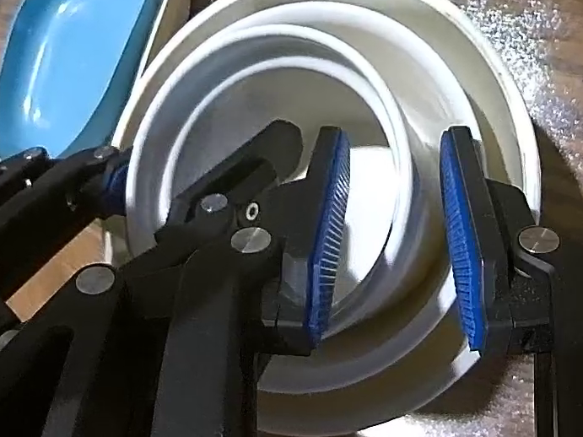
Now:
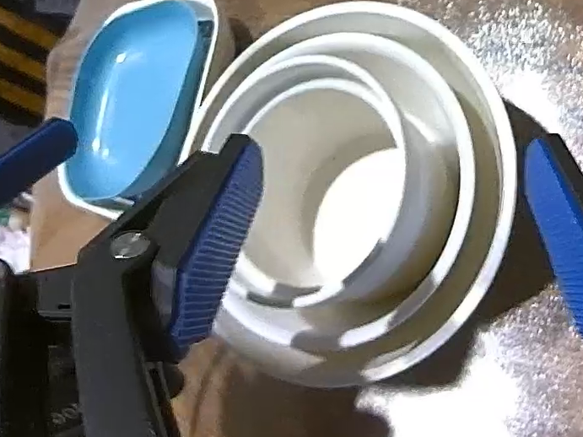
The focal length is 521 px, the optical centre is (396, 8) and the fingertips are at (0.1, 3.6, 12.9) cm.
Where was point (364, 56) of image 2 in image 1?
[350, 32]
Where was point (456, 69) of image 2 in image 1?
[463, 58]
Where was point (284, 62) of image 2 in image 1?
[251, 30]
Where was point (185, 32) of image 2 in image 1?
out of view
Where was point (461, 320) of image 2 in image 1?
[471, 359]
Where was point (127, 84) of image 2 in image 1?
[67, 38]
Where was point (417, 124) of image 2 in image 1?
[411, 120]
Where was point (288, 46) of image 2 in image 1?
[256, 11]
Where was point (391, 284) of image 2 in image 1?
[388, 303]
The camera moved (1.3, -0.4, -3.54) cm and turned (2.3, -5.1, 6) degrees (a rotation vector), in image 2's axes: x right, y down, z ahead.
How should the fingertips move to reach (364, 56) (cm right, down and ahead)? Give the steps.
Match in image 1: (350, 32)
Lens distortion: small
With the camera's turn undone = (350, 32) rotated by (-2.3, 5.1, -6) degrees = (400, 55)
Disparity in x = 400 - 364 = 36 px
Pixels from centre = 400 - 396 = 4 px
Depth = (focal length × move right - pixels from centre × move ahead) / disparity = (521 × 1.3 - 4 × (-3.54)) / 36 = (677.3 - (-14.16)) / 36 = 691.46 / 36 = 19.2 cm
Right of the camera = (x - centre x) × depth / focal length = (364 - 396) × 19.2 / 521 = -1.2 cm
Down from the camera = (y - centre y) × depth / focal length = (56 - 8) × 19.2 / 521 = 1.8 cm
From the fingertips = (right, down, depth) - fingertips = (-1.2, 1.8, 19.2) - (0.1, 3.6, 12.9) = (-1.3, -1.8, 6.3) cm
If I closed now, would that point be between the fingertips? no
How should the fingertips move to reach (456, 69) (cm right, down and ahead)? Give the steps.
Match in image 1: (463, 58)
Lens distortion: small
With the camera's turn undone = (463, 58) rotated by (-2.3, 5.1, -6) degrees = (517, 70)
Disparity in x = 517 - 456 = 61 px
Pixels from centre = 517 - 396 = 121 px
Depth = (focal length × move right - pixels from centre × move ahead) / disparity = (521 × 1.3 - 121 × (-3.54)) / 61 = (677.3 - (-428.34)) / 61 = 1105.64 / 61 = 18.1 cm
Right of the camera = (x - centre x) × depth / focal length = (456 - 396) × 18.1 / 521 = 2.1 cm
Down from the camera = (y - centre y) × depth / focal length = (69 - 8) × 18.1 / 521 = 2.1 cm
From the fingertips = (right, down, depth) - fingertips = (2.1, 2.1, 18.1) - (0.1, 3.6, 12.9) = (2.0, -1.5, 5.2) cm
If I closed now, would that point be between the fingertips? no
